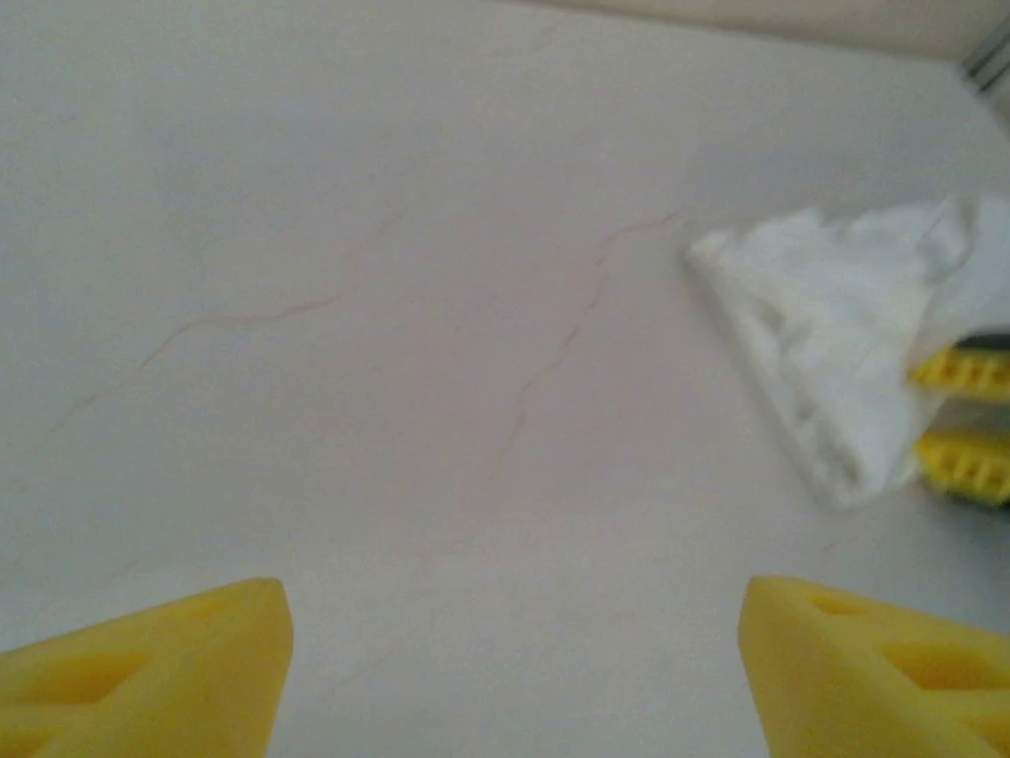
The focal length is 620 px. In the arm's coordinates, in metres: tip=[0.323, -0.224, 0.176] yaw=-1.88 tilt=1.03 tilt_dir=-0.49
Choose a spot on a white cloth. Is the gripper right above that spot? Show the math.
White cloth: at (837, 307)
Going straight down, the gripper lands at: (396, 700)
Offset right in the picture ~ 0.219 m
Offset up in the picture ~ 0.192 m
Picture right, in the arm's axes = (cos(yaw), sin(yaw)) = (cos(-1.88), sin(-1.88)) = (-0.304, -0.953)
Picture up, in the arm's axes = (-sin(yaw), cos(yaw)) = (0.953, -0.304)
Move = offset right * picture right + offset up * picture up = 0.219 * (-0.304, -0.953) + 0.192 * (0.953, -0.304) = (0.116, -0.267) m
Goal = tip + move = (0.323, -0.224) + (0.116, -0.267) = (0.439, -0.491) m
Distance to move = sqrt(0.116**2 + (-0.267)**2) = 0.291 m
Lined up (within 0.02 m)? 0.291 >= 0.02, so no
